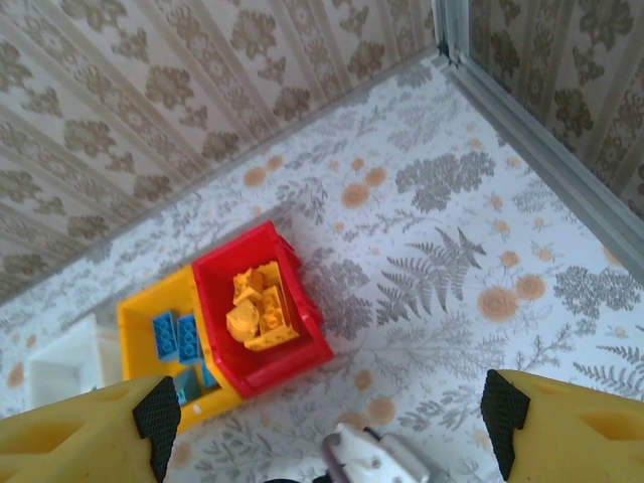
How far is the spot at pixel <180, 177> from where the picture was taken (mm)? About 686 millimeters
How far is the spot at pixel <473, 356> from where the picture was taken (mm)? About 427 millimeters
How far is the spot at pixel <51, 452> from where the picture was taken (mm)? About 60 millimeters
How far is the spot at pixel <414, 160> from where the picture was taken (mm)? About 558 millimeters
How far is the spot at pixel <282, 255> from where the picture was taken (mm)? About 471 millimeters
How far is the spot at pixel <137, 427> from where the picture was taken (mm)? About 76 millimeters
